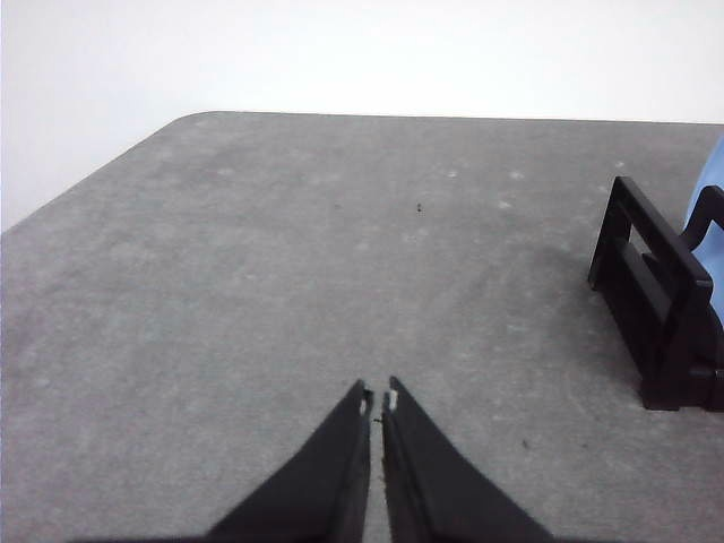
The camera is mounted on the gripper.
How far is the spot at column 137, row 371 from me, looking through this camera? 0.295 m
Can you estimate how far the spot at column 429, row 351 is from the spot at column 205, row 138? 0.468 m
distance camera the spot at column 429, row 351 0.305 m
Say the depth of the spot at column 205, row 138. 0.643 m
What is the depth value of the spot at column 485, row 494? 0.077 m
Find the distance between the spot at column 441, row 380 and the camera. 0.285 m
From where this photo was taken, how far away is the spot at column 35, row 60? 0.708 m
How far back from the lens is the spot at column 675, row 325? 0.242 m
